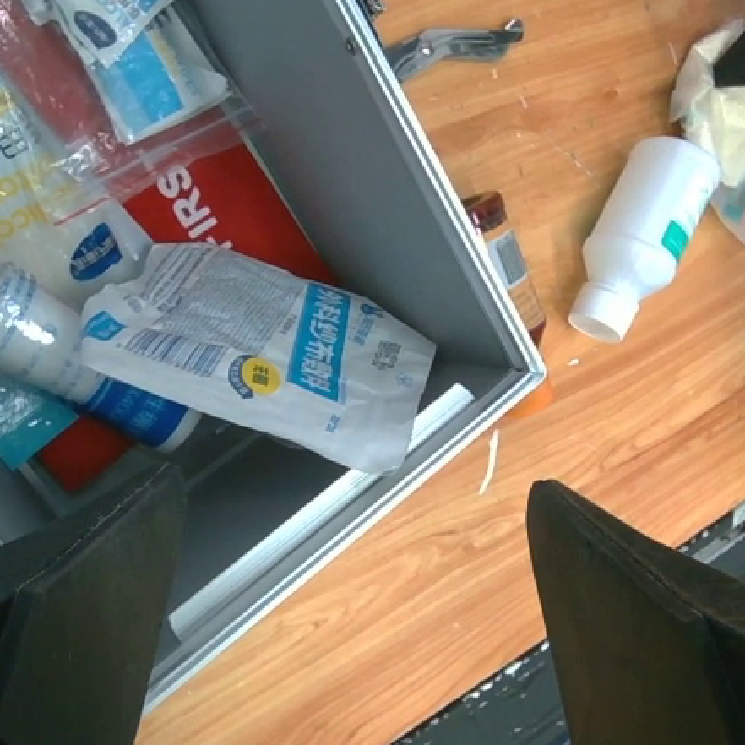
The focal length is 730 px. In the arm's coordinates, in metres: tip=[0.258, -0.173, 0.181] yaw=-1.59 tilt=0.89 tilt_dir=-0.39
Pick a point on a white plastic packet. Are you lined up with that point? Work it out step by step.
White plastic packet: at (269, 348)
Spot straight below the gripper: (256, 437)
Gap right in the picture ≈ 0.012 m
Gap up in the picture ≈ 0.025 m
Picture right, in the arm's axes = (cos(yaw), sin(yaw)) = (cos(-1.59), sin(-1.59)) = (-0.019, -1.000)
Picture up, in the arm's axes = (-sin(yaw), cos(yaw)) = (1.000, -0.019)
Move = gap right × picture right + gap up × picture up = 0.012 × (-0.019, -1.000) + 0.025 × (1.000, -0.019) = (0.025, -0.012) m
Target = tip + move = (0.258, -0.173) + (0.025, -0.012) = (0.283, -0.185) m
Length of the move = √(0.025² + (-0.012)²) = 0.028 m
Lined up (within 0.02 m)? 0.028 ≥ 0.02, so no
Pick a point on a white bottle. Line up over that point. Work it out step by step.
White bottle: at (637, 242)
Spot straight below the gripper: (256, 437)
Gap right in the picture ≈ 0.205 m
Gap up in the picture ≈ 0.079 m
Picture right, in the arm's axes = (cos(yaw), sin(yaw)) = (cos(-1.59), sin(-1.59)) = (-0.019, -1.000)
Picture up, in the arm's axes = (-sin(yaw), cos(yaw)) = (1.000, -0.019)
Move = gap right × picture right + gap up × picture up = 0.205 × (-0.019, -1.000) + 0.079 × (1.000, -0.019) = (0.075, -0.207) m
Target = tip + move = (0.258, -0.173) + (0.075, -0.207) = (0.333, -0.380) m
Length of the move = √(0.075² + (-0.207)²) = 0.220 m
Already lined up (within 0.02 m)? 0.220 ≥ 0.02, so no
